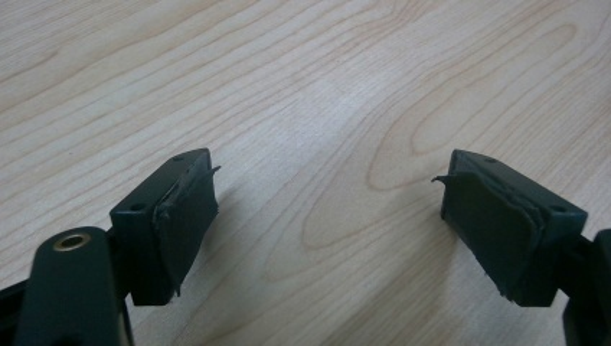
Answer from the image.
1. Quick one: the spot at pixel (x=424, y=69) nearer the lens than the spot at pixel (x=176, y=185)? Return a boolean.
False
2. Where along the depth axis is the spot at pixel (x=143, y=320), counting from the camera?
92 millimeters.
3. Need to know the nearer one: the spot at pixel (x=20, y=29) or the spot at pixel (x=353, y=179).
The spot at pixel (x=353, y=179).
